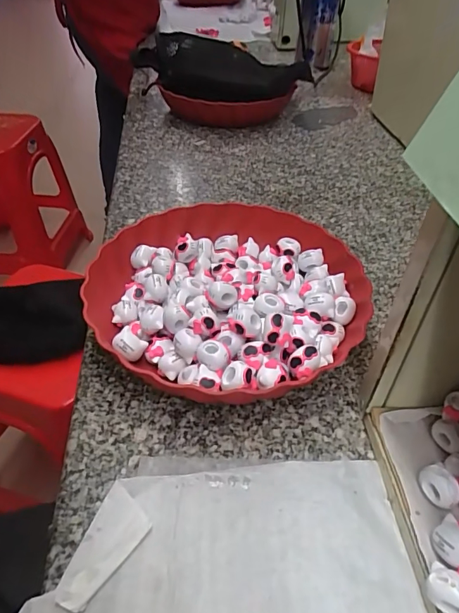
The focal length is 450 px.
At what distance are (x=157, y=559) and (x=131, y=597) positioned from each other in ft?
0.076

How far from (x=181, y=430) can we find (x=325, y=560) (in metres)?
0.130

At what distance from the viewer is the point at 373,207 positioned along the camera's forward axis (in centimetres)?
57.5

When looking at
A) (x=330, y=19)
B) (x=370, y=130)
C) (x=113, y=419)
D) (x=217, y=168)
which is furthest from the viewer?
(x=330, y=19)

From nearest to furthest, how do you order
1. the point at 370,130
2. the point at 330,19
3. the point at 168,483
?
the point at 168,483 < the point at 370,130 < the point at 330,19

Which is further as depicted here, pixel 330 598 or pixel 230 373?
pixel 230 373

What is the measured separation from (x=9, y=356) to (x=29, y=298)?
99mm

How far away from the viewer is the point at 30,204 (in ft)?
5.272

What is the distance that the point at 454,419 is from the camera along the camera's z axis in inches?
11.93

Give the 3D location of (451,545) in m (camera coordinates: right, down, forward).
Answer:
(0.121, 0.130, 0.248)

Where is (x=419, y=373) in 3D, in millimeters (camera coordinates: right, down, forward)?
(127, 45, 301)

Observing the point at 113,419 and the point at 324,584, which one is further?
the point at 113,419

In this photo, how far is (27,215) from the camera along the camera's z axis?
5.168ft

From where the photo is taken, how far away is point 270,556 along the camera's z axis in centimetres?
27.3

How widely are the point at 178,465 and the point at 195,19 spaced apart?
1687mm

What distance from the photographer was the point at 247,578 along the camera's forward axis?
264 mm

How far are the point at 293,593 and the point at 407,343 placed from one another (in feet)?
0.525

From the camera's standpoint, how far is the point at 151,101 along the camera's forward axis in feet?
2.971

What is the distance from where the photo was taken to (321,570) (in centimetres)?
26.9

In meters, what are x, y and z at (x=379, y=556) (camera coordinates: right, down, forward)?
(0.091, 0.151, 0.274)

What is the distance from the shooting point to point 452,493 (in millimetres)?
272

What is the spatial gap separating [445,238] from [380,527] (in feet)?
0.609
